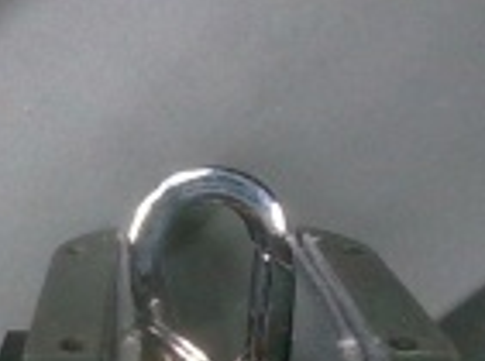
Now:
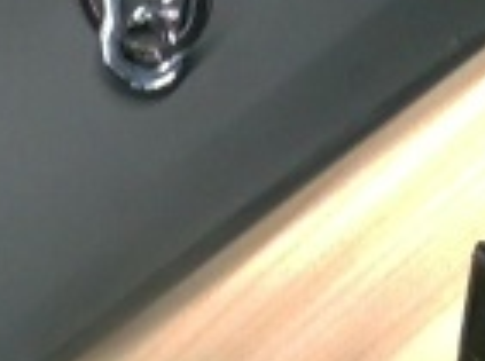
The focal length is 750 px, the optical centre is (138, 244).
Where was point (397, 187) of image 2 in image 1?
out of view
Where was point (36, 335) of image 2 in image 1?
out of view
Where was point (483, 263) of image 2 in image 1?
on the gripper
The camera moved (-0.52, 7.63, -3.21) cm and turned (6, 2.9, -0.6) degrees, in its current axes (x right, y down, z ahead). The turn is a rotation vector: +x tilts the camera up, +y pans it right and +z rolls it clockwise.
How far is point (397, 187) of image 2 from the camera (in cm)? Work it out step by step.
Same point in image 1: out of view, so can't triangulate
Depth by eye ≈ 15.9 cm
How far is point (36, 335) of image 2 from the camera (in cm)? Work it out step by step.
Same point in image 1: out of view, so can't triangulate
Depth by eye ≈ 15.7 cm
